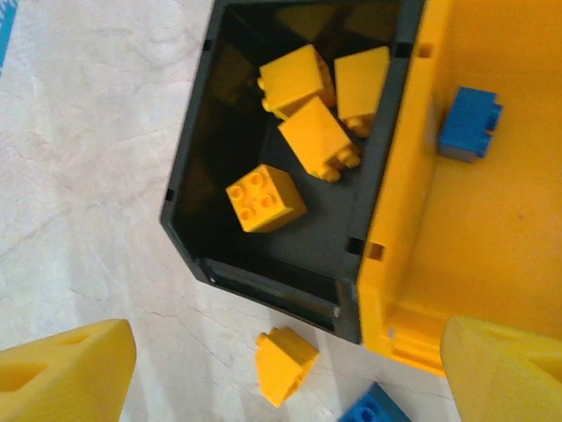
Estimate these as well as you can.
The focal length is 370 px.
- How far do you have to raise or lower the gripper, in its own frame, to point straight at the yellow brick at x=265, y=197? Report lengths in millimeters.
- Move the gripper 27 mm down.
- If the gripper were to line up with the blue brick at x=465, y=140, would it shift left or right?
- Right, as far as I can tell.
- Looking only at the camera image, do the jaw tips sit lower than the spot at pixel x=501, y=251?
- Yes.
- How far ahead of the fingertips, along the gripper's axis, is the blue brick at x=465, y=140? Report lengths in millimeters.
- I'd say 113 mm.
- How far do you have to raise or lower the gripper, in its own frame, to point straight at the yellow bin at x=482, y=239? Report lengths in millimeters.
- Move 38 mm down.
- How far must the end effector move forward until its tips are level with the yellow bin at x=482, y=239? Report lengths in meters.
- Looks like 0.107 m.
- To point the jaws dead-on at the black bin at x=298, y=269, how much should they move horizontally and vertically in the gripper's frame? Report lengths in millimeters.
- Move the gripper 10 mm to the right and 83 mm down.
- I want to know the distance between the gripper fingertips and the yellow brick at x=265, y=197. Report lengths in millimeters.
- Close to 138 mm.
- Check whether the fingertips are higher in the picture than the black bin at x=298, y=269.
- No.
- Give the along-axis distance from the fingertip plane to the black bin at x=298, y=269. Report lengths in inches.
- 5.4 in in the pointing direction.
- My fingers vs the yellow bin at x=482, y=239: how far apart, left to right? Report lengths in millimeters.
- Estimate: 111 mm to the right.
